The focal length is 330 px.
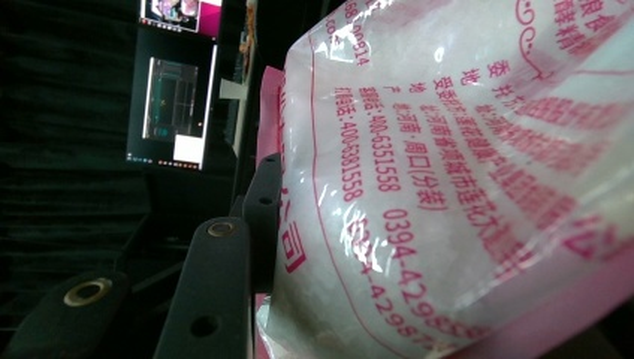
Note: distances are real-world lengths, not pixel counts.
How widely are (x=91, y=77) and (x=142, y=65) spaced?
0.31 m

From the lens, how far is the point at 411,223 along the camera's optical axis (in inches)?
2.76

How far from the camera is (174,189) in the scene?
176.7 centimetres

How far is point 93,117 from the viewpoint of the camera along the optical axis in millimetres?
1666

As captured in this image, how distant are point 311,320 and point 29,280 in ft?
7.82

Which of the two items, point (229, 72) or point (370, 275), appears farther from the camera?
point (229, 72)

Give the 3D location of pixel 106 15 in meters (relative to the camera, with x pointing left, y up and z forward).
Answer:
(1.027, 0.802, 1.573)

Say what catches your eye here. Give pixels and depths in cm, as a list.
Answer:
- bag (462, 172): 8.0 cm

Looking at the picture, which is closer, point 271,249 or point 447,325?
point 447,325

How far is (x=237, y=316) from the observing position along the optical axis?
0.181 ft

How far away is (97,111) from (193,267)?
6.485ft

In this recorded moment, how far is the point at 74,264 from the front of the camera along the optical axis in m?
1.80

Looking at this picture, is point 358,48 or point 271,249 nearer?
point 271,249

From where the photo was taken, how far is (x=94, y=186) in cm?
174.0

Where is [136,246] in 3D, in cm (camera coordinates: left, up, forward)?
(87.6, -32.2, 156.9)

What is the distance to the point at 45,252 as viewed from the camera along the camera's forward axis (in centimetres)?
176.4

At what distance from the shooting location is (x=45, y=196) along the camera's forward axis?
1.71 m
